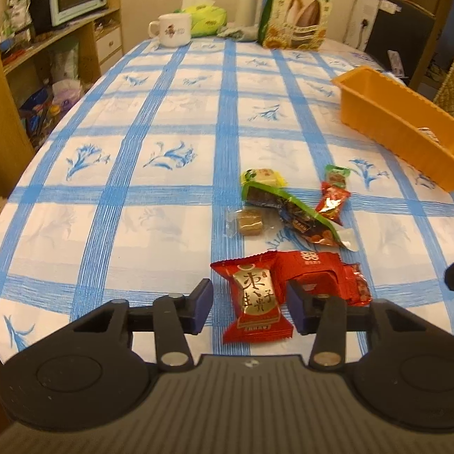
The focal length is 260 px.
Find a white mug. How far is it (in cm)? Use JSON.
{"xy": [173, 26], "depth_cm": 46.7}
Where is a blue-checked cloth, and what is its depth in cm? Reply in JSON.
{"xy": [119, 209], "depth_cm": 22.9}
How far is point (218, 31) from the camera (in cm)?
60.2
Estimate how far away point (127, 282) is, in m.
0.190
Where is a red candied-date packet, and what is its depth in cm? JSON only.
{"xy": [261, 320], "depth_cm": 16.5}
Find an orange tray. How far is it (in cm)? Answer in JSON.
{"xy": [383, 109], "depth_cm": 29.6}
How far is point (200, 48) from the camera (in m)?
0.519
